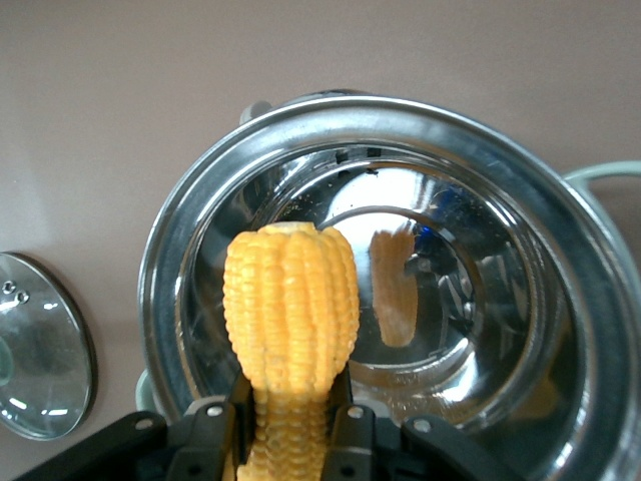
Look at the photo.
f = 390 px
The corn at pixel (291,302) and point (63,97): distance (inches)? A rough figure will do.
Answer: Just about 16 in.
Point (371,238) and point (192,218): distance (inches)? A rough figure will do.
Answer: Just about 5 in.
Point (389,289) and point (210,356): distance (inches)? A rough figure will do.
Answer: Just about 5 in.
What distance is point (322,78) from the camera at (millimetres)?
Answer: It's roughly 295 mm from the lens.
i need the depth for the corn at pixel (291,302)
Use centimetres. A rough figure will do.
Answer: The camera is 13 cm from the corn at pixel (291,302).
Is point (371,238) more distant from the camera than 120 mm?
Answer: yes
